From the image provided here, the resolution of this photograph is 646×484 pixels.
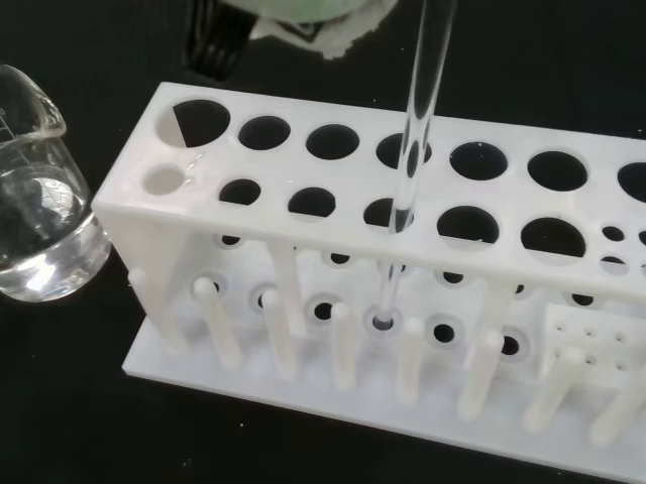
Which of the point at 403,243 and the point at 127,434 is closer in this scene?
the point at 403,243

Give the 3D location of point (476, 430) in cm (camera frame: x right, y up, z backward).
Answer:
(6.3, -7.8, -25.7)

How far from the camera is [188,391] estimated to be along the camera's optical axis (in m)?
0.280

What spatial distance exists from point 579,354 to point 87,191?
0.232 m

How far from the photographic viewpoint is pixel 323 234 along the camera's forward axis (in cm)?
21.6

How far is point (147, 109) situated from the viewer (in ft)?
0.851

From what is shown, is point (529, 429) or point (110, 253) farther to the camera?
point (110, 253)

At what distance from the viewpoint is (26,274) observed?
29.4cm

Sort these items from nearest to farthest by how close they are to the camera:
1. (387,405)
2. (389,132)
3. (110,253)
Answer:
1. (389,132)
2. (387,405)
3. (110,253)

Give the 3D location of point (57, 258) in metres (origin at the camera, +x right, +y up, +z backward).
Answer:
(-0.128, -0.007, -0.297)

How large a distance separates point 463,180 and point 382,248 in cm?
4.3

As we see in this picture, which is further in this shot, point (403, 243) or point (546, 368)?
point (546, 368)

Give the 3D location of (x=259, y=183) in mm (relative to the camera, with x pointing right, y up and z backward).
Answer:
(-25, 23, -233)

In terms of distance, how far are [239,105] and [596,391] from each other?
0.190 meters

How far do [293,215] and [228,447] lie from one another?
0.110 m

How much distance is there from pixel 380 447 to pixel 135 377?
0.379 feet

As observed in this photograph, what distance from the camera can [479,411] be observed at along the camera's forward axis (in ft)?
0.843

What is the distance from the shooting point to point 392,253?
0.211m

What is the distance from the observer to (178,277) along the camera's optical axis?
30.7 centimetres

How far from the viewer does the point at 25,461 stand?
10.46 inches

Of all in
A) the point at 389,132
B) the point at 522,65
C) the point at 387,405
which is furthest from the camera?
the point at 522,65

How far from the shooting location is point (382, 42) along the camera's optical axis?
0.414 metres

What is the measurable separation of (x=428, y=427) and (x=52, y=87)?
1.052 feet
